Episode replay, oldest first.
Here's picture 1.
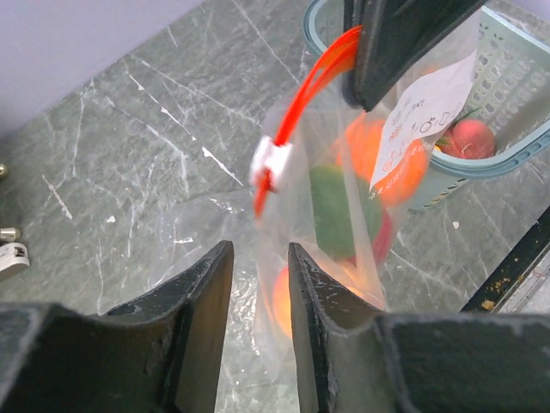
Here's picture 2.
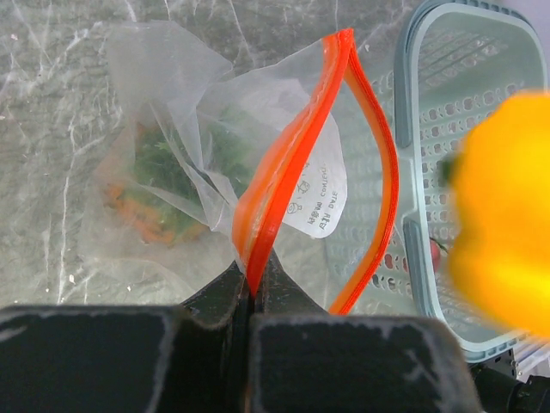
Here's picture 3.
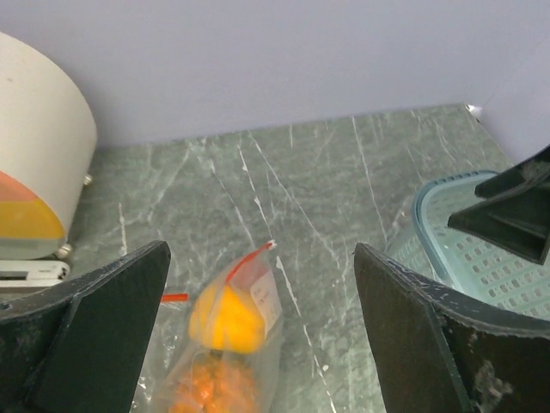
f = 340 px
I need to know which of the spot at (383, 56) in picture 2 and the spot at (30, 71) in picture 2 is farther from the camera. The spot at (383, 56) in picture 2.
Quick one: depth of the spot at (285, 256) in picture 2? 15.4 inches.
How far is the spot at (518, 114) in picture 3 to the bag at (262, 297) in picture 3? 30.4 inches.
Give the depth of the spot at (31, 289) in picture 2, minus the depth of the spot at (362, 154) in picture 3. -16.0 inches.
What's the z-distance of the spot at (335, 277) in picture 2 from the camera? 16.5 inches.
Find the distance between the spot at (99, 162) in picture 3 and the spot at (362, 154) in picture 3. 19.5 inches.
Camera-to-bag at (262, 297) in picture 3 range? 15.1 inches.
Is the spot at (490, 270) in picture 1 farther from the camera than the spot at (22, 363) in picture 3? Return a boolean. True
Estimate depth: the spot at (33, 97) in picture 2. 11.2 inches.
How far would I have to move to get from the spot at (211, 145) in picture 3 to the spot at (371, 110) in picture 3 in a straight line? 14.7 inches.
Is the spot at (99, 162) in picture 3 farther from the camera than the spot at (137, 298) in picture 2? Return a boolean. True
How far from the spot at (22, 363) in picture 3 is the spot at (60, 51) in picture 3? 19.2 inches.
